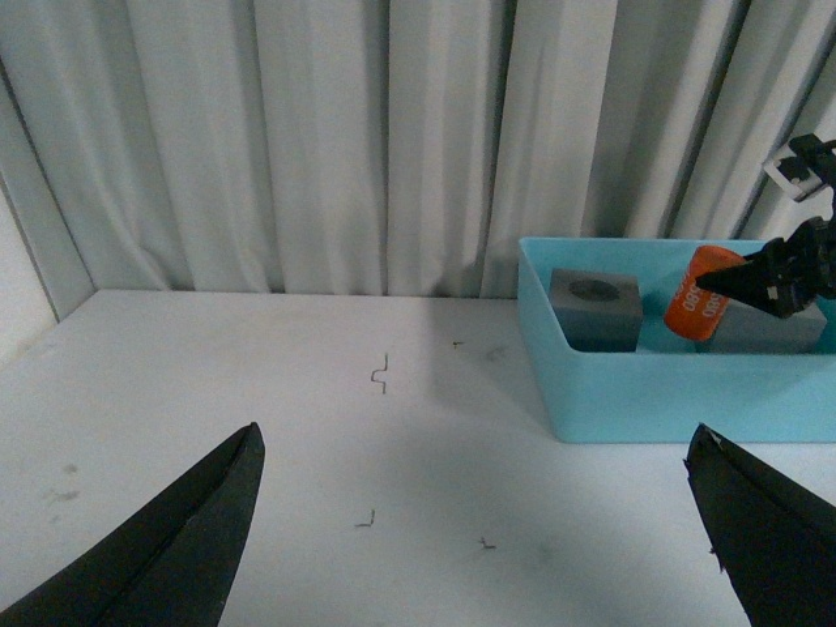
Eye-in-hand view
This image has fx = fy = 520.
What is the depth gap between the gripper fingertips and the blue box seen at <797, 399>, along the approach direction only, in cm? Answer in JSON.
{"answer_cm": 25.7}
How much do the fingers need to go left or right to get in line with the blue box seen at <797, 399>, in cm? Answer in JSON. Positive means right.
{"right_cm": 30.3}
